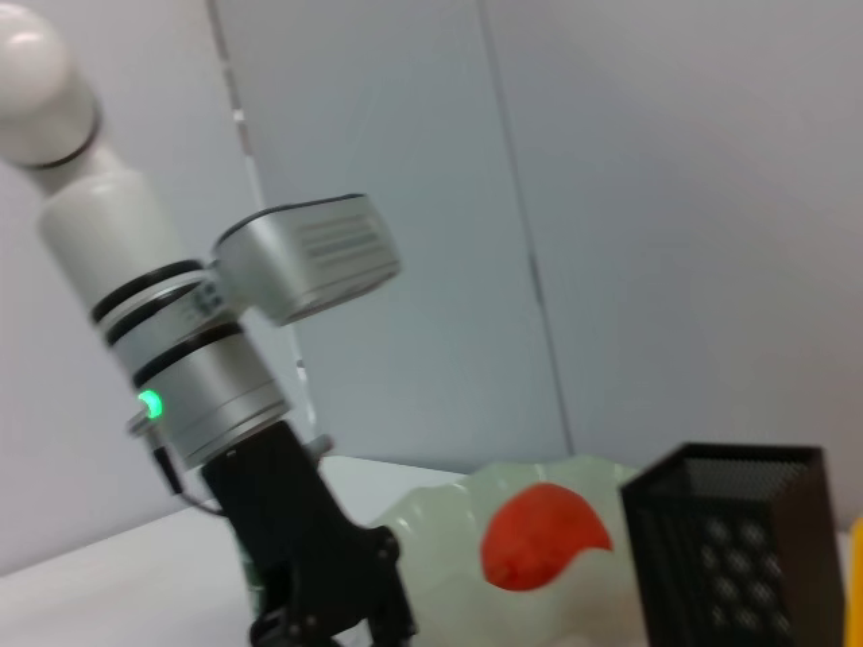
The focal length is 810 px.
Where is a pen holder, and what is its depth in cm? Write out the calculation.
Position in the image: (732, 535)
Opposite edges: (631, 545), (835, 545)
Apparent size = 835 − 631 = 204 px
Actual size ≈ 9.1 cm
Distance = focal length × actual size ÷ apparent size = 810 × 9.1 ÷ 204 = 36.1 cm
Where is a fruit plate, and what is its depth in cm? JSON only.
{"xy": [588, 607], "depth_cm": 45.7}
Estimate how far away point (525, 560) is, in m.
0.48
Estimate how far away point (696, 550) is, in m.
0.36
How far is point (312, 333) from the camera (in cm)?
101.6
